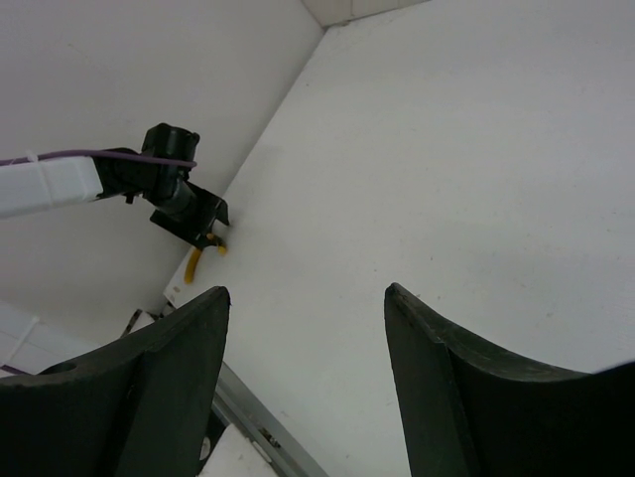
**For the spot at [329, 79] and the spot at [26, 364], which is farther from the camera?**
That's the spot at [329, 79].

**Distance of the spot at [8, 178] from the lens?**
0.424 m.

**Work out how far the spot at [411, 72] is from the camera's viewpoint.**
I'd say 0.613 m.

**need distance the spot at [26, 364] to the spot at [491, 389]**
Best guess: 0.528 m.

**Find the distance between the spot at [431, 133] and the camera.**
0.525 m.

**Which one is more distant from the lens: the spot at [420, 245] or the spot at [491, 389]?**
The spot at [420, 245], I'd say.

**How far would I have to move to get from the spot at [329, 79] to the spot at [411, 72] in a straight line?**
They're about 0.202 m apart.

